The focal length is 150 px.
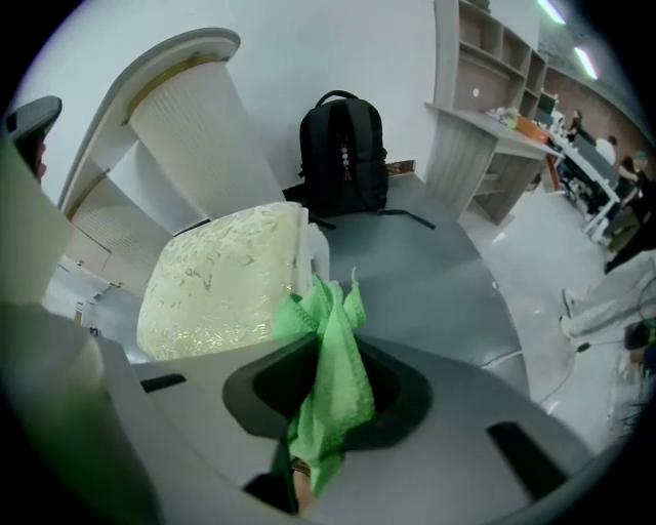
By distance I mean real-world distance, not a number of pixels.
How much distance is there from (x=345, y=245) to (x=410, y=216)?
1.142ft

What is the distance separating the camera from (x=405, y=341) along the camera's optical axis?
43.9 centimetres

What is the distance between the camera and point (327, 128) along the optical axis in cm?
42.2

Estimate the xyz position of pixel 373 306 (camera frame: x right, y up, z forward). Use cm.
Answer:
(15.7, -16.1, 51.9)

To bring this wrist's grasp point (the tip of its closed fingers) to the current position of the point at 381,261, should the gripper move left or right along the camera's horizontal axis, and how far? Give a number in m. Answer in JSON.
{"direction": "right", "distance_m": 0.218}

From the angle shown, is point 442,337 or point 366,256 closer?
point 442,337

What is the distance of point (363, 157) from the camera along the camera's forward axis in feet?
1.621

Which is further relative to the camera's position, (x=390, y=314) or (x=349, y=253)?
(x=349, y=253)

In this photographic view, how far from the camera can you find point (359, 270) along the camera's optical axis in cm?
59.7

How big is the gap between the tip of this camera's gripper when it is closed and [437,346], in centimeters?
51.9

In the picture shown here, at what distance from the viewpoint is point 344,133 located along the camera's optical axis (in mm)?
492

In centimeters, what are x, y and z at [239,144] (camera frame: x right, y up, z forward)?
(-23.0, 30.0, 30.9)

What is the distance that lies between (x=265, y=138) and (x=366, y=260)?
70.9 centimetres

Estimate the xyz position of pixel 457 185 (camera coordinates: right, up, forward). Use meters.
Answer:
(0.670, 0.391, 0.618)

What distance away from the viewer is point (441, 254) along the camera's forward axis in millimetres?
551

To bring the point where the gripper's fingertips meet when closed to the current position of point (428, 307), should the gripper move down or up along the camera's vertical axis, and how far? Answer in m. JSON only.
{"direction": "down", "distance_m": 0.111}

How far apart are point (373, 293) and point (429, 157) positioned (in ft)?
2.965

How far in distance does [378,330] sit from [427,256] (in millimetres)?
352

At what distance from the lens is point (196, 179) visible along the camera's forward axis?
1.008 ft

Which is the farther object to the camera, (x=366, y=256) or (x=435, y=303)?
(x=366, y=256)

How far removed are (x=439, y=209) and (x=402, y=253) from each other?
0.356 meters

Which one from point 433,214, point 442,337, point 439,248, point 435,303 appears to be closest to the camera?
point 442,337

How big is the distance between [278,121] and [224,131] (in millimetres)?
388

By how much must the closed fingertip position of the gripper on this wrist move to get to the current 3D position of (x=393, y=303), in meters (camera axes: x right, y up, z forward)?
(0.233, -0.098, 0.403)

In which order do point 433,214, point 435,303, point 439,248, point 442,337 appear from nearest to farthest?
point 442,337 < point 435,303 < point 439,248 < point 433,214

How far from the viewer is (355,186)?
2.157ft

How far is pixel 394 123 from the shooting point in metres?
0.587
